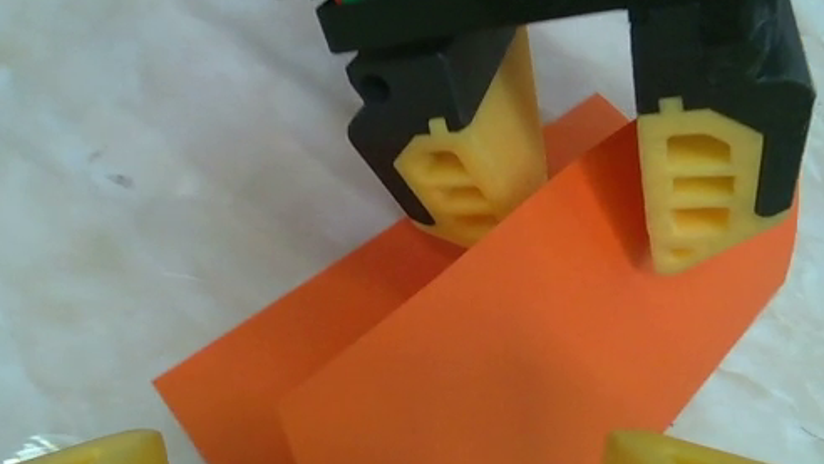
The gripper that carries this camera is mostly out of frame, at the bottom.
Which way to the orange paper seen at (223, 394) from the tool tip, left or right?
Left, as far as I can tell.
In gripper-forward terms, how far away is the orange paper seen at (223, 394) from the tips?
I'd say 5.3cm.
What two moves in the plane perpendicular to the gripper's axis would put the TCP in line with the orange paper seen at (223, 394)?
Go 3.8cm to the left and 3.4cm down.
